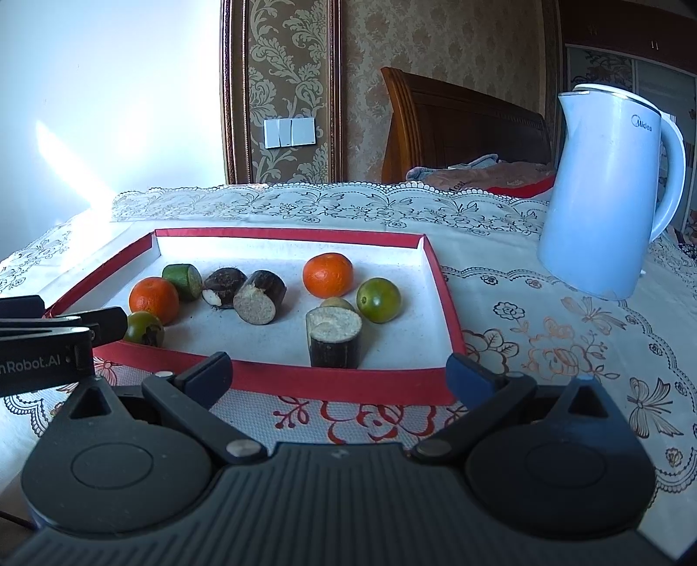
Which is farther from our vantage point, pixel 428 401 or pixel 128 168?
pixel 128 168

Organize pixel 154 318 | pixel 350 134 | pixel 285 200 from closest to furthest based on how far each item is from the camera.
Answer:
pixel 154 318, pixel 285 200, pixel 350 134

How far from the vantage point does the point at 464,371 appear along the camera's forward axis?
10.2cm

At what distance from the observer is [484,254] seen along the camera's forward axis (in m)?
0.368

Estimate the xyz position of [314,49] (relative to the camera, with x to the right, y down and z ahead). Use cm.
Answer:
(-7.9, -74.3, 88.1)

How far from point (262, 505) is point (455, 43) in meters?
1.860

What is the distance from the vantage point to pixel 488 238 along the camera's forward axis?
1.361 ft

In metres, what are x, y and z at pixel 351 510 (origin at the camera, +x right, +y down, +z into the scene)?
(0.002, 0.036, 0.041)

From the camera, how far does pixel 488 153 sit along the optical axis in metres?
1.539

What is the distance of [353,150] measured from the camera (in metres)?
1.188

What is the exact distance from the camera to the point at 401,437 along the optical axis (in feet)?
0.539

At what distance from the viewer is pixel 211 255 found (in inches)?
14.16

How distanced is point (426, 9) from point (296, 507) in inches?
67.52

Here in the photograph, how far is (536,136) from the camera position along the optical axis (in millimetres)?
1965

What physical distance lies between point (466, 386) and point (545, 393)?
0.031 m

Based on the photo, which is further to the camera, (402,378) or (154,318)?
(154,318)

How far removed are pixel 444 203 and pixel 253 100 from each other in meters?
0.661

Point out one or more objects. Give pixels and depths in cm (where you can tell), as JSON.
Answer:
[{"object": "red-rimmed white tray", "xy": [449, 304], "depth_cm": 22.2}, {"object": "lace tablecloth", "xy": [544, 331]}, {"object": "pale blue electric kettle", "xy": [609, 196], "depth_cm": 25.1}]
